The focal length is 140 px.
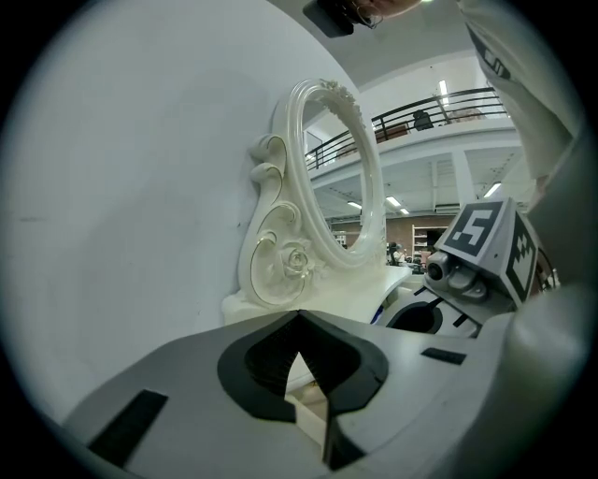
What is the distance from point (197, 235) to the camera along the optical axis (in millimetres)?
192

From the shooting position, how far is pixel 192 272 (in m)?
0.185

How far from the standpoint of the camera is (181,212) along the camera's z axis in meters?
0.176

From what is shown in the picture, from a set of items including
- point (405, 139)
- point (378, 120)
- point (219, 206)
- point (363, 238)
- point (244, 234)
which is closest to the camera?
point (219, 206)

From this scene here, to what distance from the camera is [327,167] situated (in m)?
3.251

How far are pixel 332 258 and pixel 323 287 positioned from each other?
0.241 feet

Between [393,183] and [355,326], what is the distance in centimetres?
427.6

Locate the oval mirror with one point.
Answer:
(327, 179)

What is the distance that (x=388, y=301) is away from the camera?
39.8 centimetres

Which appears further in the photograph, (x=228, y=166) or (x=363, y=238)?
(x=363, y=238)

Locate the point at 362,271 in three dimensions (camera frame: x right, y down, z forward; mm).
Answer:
(218, 114, 455)

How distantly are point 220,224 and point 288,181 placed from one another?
0.141m

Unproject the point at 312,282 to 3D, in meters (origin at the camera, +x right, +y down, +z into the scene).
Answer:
(0.030, 0.095, 0.301)

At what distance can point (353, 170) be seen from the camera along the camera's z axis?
281.7 centimetres

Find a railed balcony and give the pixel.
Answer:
[439, 102]

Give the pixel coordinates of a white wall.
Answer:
[141,160]

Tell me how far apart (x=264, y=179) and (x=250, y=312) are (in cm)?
22.7

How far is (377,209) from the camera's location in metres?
0.576

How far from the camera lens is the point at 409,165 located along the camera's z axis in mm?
2117

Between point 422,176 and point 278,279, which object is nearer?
point 278,279
